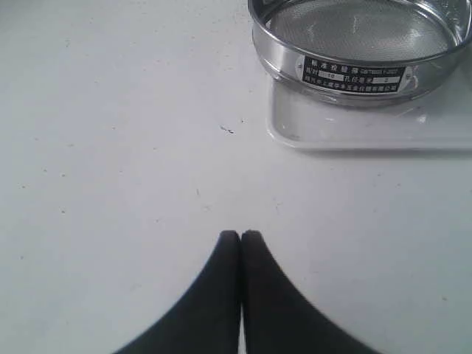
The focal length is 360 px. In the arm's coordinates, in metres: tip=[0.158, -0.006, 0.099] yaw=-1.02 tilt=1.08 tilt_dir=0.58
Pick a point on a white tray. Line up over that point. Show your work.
White tray: pixel (433, 122)
Where the gripper would land: (246, 346)
Error right in the image ~ 0.156 m
Error up in the image ~ 0.167 m
Image right, in the arm's axes = (cos(yaw), sin(yaw)) = (cos(-1.02), sin(-1.02)) = (0.523, -0.852)
Image up, in the arm's axes = (-sin(yaw), cos(yaw)) = (0.852, 0.523)
Move = error right * image right + error up * image up = 0.156 * (0.523, -0.852) + 0.167 * (0.852, 0.523) = (0.224, -0.046) m
Goal = tip + move = (0.158, -0.006) + (0.224, -0.046) = (0.382, -0.052) m
Distance to move = sqrt(0.224**2 + (-0.046)**2) = 0.229 m
Lined up already (within 0.02 m)? 0.229 >= 0.02, so no
